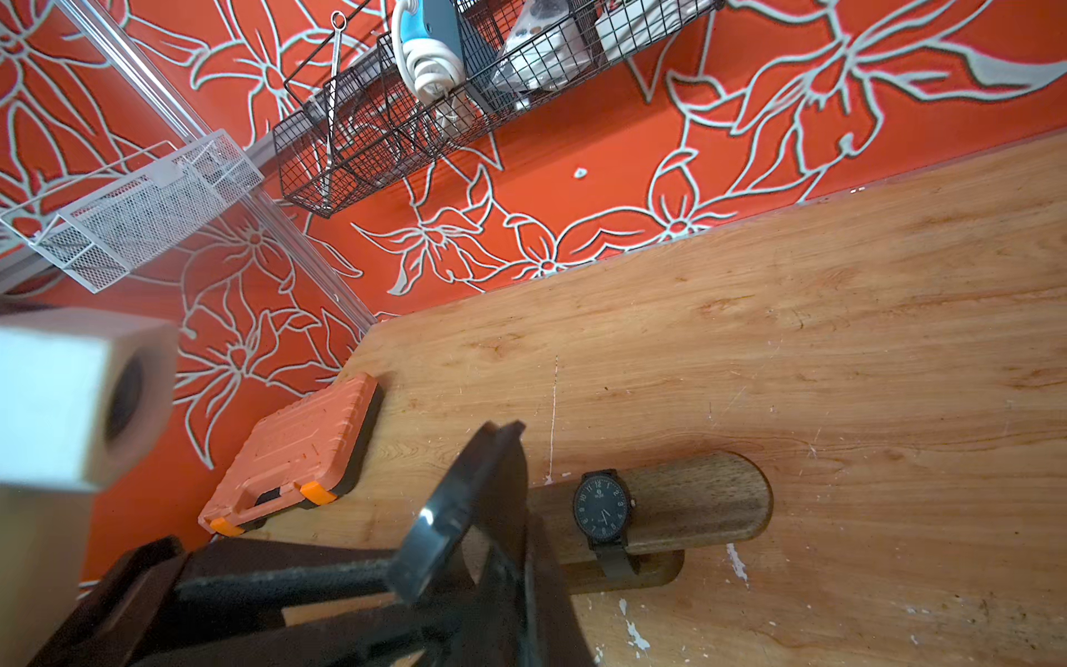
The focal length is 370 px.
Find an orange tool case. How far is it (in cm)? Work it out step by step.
Position in the image: (298, 462)
Endpoints: (207, 503), (374, 422)
Apparent span = √((374 - 207)² + (503 - 422)²) = 186 px
Physical span ≈ 24.1 cm
Depth = focal length × physical span / apparent span = 370 × 24.1 / 186 = 47.9 cm
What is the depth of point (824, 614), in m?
0.220
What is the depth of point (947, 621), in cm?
20.2
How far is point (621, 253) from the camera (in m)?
0.527
